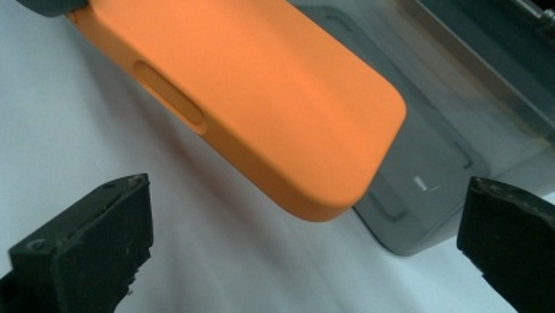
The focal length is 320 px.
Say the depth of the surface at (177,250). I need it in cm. 13.1 cm
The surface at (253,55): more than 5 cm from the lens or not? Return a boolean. true
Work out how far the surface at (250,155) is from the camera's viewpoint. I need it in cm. 7.5 cm
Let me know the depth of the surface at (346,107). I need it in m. 0.098 m
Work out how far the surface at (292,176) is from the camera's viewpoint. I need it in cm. 7.4 cm
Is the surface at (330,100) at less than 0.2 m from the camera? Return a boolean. true
